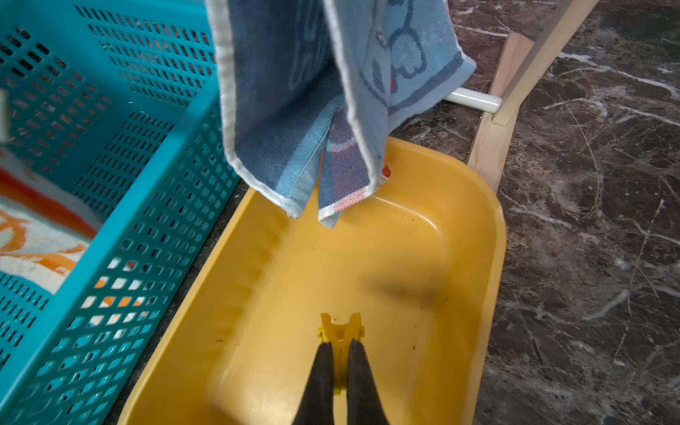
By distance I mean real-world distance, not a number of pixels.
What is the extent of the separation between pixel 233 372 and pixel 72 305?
114 mm

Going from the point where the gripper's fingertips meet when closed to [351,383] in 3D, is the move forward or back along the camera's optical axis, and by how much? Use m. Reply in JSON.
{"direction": "back", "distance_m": 0.023}

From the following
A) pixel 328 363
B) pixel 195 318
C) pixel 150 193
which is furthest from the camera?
pixel 195 318

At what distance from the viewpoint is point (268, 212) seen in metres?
0.184

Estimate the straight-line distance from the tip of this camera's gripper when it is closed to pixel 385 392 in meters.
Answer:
0.099

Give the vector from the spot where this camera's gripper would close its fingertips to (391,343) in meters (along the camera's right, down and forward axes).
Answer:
(0.039, 0.035, 0.080)

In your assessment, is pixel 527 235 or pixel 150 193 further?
pixel 527 235

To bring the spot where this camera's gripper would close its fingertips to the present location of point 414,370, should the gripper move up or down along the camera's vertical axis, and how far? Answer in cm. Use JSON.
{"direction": "down", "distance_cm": 4.8}

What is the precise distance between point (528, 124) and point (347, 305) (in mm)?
242

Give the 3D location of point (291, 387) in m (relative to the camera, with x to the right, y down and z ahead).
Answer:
(-0.033, 0.115, 0.174)

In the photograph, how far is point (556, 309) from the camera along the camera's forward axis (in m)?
0.179

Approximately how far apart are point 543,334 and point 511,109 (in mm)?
173

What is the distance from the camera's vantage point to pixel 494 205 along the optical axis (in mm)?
145

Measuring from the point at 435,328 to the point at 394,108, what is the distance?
0.161m

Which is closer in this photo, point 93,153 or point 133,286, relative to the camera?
point 133,286

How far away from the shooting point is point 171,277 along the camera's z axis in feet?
0.613

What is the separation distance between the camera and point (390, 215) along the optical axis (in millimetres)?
213

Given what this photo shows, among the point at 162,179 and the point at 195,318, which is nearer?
the point at 162,179

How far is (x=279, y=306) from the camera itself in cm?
19.5

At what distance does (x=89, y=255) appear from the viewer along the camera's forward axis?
11.3 centimetres

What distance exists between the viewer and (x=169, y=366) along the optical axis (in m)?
0.139

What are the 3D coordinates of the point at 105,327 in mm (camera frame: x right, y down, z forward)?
(-137, 60, 141)

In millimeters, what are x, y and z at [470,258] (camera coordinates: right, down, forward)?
(91, 25, 162)

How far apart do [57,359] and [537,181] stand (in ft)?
1.146

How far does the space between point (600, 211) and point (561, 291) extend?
0.078 meters

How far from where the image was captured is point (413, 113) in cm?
18.9

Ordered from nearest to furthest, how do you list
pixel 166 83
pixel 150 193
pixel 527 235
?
pixel 150 193
pixel 527 235
pixel 166 83
